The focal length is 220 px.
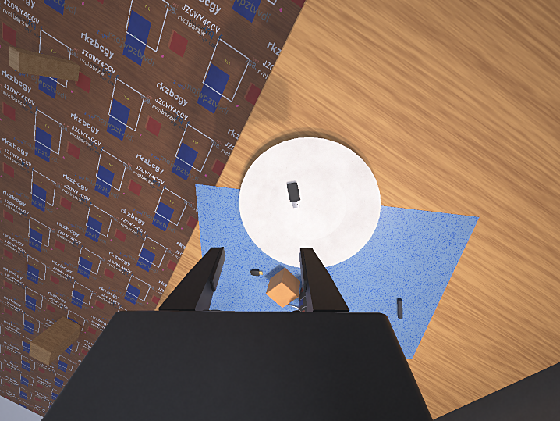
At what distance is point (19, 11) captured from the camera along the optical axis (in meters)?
0.994

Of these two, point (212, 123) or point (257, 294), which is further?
point (212, 123)

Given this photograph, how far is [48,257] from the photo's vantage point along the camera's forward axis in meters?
1.609

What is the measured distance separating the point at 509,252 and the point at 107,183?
1.680 meters

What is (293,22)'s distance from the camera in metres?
0.848

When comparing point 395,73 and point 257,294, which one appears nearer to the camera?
point 395,73

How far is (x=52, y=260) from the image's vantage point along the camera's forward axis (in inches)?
63.61

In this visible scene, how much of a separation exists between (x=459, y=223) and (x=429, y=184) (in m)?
0.086

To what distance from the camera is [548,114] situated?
28.2 centimetres

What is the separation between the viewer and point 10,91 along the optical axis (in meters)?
1.152

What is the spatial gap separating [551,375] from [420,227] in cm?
47.0

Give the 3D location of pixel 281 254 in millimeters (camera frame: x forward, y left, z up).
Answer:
(408, -3, -82)

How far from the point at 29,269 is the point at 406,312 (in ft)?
8.428

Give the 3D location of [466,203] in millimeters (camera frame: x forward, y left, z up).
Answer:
(339, -291, 11)

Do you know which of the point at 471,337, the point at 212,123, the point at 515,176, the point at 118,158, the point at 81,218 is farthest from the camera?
the point at 81,218

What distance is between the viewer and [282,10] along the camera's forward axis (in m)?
0.840

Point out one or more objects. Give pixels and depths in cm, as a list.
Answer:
- cube (283,287): 40.4 cm
- plug (293,194): 36.5 cm
- plate (324,201): 37.1 cm

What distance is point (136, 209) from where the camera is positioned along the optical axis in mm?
1313
